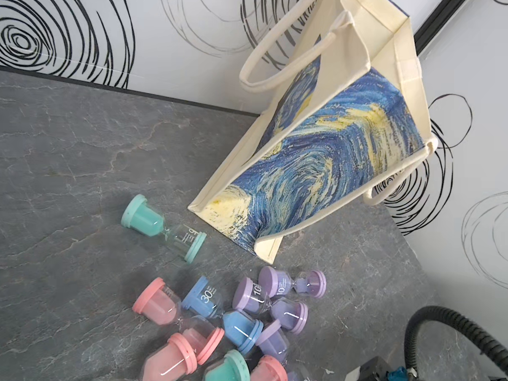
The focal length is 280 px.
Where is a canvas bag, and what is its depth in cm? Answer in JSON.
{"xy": [339, 134], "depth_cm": 34.6}
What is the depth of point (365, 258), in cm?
60.7
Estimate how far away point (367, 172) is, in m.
0.327
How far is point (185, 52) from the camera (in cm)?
52.8
